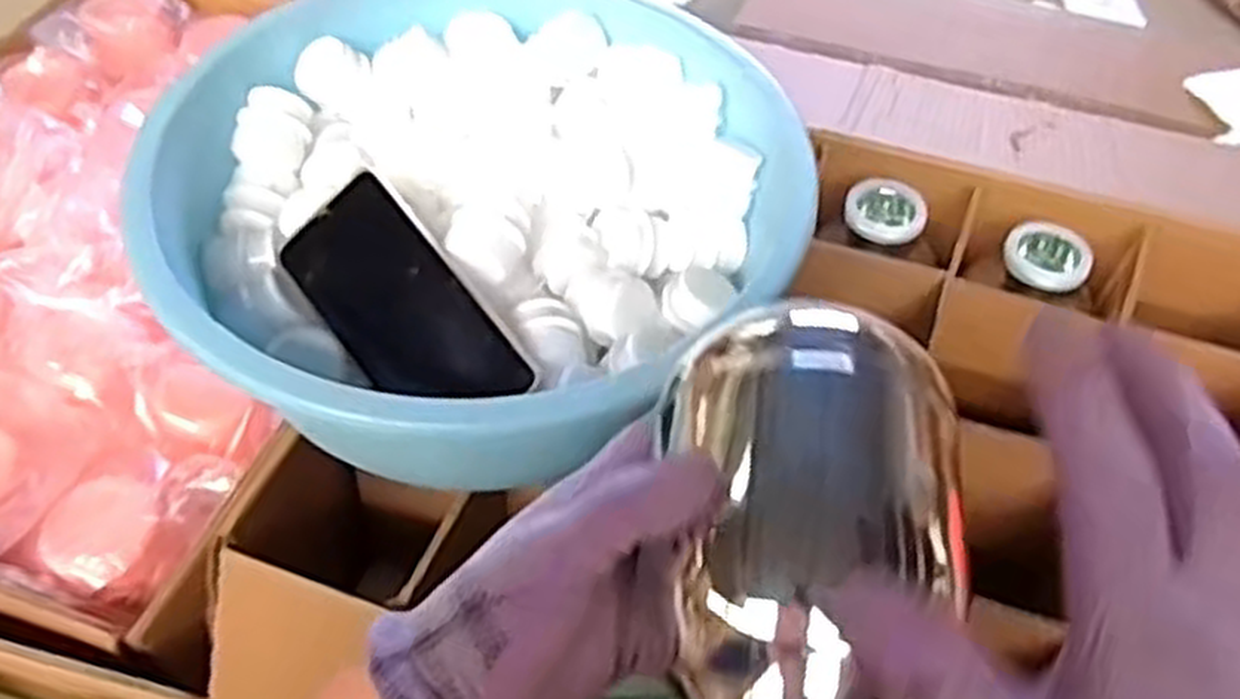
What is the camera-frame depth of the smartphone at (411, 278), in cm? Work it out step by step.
Edge pixels: (344, 185), (516, 395)
Actual size across the line of sight ≈ 14.8 cm
Size in pixels = sqrt((516 - 344)^2 + (395 - 185)^2) = 271 px
Focal length ≈ 1070 px
Depth = focal length * actual size / size in pixels = 1070 * 14.8 / 271 = 58.4 cm
